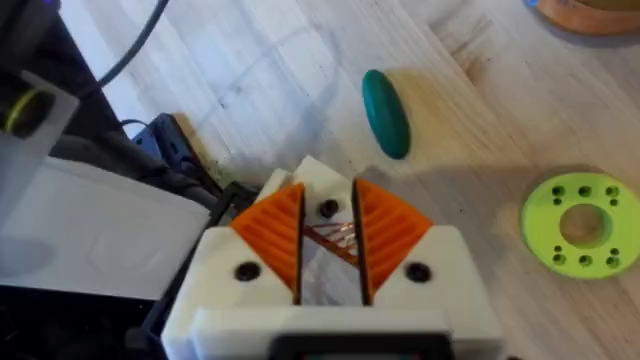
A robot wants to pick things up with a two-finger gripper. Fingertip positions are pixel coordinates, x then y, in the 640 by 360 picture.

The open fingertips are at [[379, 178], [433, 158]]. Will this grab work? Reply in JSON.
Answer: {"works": false, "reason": "misses"}

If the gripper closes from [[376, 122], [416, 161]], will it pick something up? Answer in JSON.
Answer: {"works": false, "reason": "finger_hits_object"}

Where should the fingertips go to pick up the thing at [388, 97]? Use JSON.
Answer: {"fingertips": [[360, 125], [414, 105]]}

